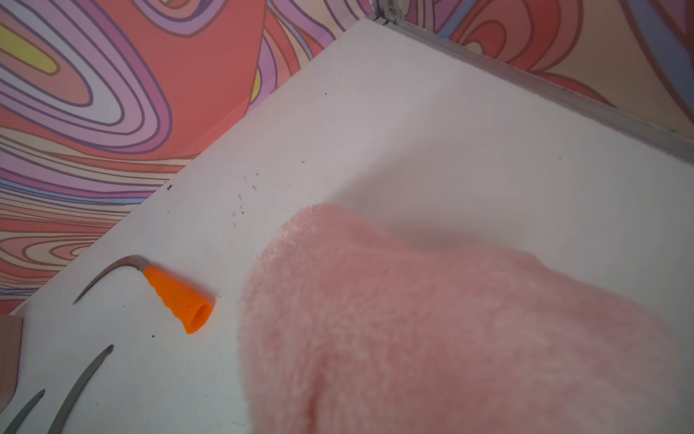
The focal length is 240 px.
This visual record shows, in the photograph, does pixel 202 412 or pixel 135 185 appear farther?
pixel 135 185

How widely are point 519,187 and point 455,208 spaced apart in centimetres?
4.8

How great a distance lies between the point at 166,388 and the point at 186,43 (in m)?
0.41

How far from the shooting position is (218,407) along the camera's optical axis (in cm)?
21.2

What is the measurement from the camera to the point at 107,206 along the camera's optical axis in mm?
451

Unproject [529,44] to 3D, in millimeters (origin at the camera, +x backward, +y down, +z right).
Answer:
(-259, -172, 209)

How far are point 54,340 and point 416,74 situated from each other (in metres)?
0.62

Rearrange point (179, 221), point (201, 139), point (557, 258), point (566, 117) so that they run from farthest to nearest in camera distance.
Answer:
point (201, 139), point (179, 221), point (566, 117), point (557, 258)

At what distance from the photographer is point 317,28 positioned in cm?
40.9

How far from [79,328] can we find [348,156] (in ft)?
1.46

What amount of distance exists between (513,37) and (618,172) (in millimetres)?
190

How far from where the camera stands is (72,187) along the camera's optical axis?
411 millimetres

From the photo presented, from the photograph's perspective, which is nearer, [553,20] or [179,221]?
[553,20]

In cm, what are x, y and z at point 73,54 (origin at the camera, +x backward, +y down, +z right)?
(-31.7, -19.9, -34.3)

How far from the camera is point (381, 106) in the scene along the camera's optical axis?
29.2 centimetres

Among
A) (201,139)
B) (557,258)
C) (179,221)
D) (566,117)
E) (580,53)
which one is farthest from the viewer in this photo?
(201,139)

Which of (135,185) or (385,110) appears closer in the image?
(385,110)

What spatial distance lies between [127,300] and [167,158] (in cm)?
23.5

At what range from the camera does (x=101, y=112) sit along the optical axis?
365 millimetres

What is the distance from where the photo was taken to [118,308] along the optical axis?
0.33 meters

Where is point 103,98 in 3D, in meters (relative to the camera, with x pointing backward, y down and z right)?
(-0.356, -0.163, -0.340)

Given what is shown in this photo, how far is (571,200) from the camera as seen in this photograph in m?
0.17

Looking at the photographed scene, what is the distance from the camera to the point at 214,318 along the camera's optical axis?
256 mm
